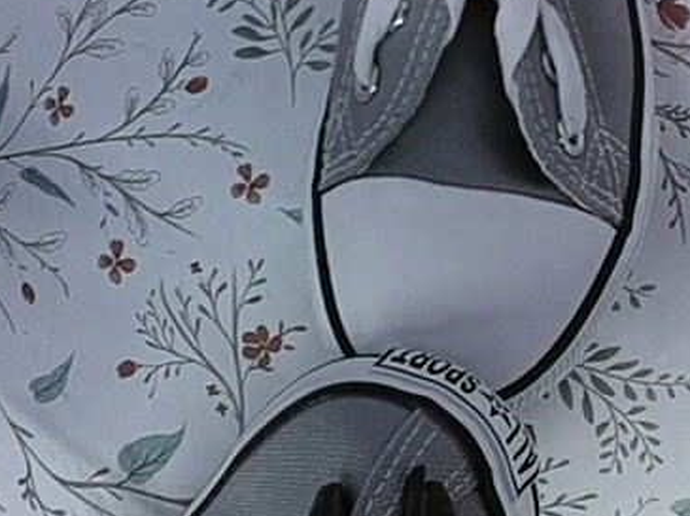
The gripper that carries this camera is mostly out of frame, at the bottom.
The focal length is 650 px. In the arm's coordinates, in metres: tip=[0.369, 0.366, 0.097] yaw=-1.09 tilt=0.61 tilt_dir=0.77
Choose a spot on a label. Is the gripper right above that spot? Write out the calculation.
Label: pixel (424, 367)
Going straight down, the gripper lands at: (384, 507)
Error right in the picture: about 0.003 m
Error up in the picture: about 0.020 m
Picture right, in the arm's axes = (cos(yaw), sin(yaw)) = (cos(-1.09), sin(-1.09)) = (0.462, -0.887)
Picture up, in the arm's axes = (-sin(yaw), cos(yaw)) = (0.887, 0.462)
Move = error right * picture right + error up * picture up = 0.003 * (0.462, -0.887) + 0.020 * (0.887, 0.462) = (0.019, 0.007) m
Goal = tip + move = (0.369, 0.366) + (0.019, 0.007) = (0.388, 0.373) m
Distance to move = sqrt(0.019^2 + 0.007^2) = 0.02025 m
Lined up (within 0.02 m)? 0.02025 >= 0.02, so no
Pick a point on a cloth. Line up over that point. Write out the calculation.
Cloth: pixel (42, 314)
Going straight down, the gripper lands at: (384, 507)
Error right in the picture: about -0.141 m
Error up in the picture: about 0.023 m
Picture right, in the arm's axes = (cos(yaw), sin(yaw)) = (cos(-1.09), sin(-1.09)) = (0.462, -0.887)
Picture up, in the arm's axes = (-sin(yaw), cos(yaw)) = (0.887, 0.462)
Move = error right * picture right + error up * picture up = -0.141 * (0.462, -0.887) + 0.023 * (0.887, 0.462) = (-0.045, 0.136) m
Goal = tip + move = (0.369, 0.366) + (-0.045, 0.136) = (0.324, 0.502) m
Distance to move = sqrt((-0.045)^2 + 0.136^2) = 0.143 m
Lined up before the move (within 0.02 m)? 0.143 >= 0.02, so no
